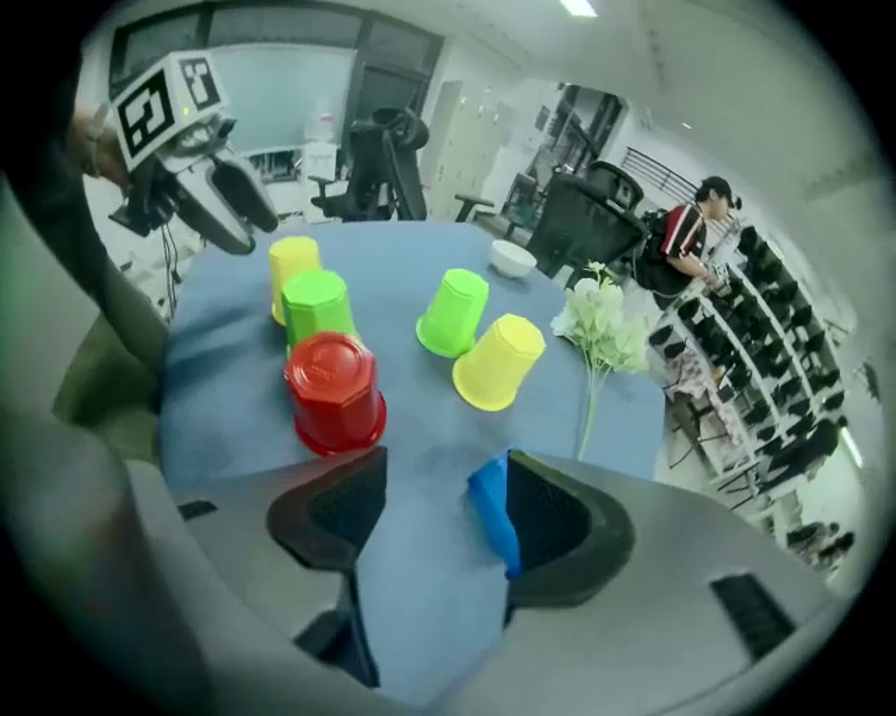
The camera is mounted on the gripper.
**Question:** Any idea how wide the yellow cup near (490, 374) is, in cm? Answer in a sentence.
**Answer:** Side to side, the width of the yellow cup near (490, 374) is about 5.1 centimetres.

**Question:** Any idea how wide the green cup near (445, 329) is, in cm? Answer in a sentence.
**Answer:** Side to side, the width of the green cup near (445, 329) is about 5.0 centimetres.

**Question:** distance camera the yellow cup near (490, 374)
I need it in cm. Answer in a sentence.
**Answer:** From the viewpoint of this photo, the yellow cup near (490, 374) is 18.4 centimetres away.

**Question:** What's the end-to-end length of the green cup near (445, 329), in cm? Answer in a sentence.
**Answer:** The estimate for the length of the green cup near (445, 329) is 9.4 centimetres.

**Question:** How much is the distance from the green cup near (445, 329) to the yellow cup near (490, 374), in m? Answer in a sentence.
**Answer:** Taking depth into account, the green cup near (445, 329) and the yellow cup near (490, 374) are 0.067 metres apart.

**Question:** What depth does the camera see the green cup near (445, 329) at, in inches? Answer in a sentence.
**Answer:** In camera coordinates, the green cup near (445, 329) has a depth of 8.6 inches.

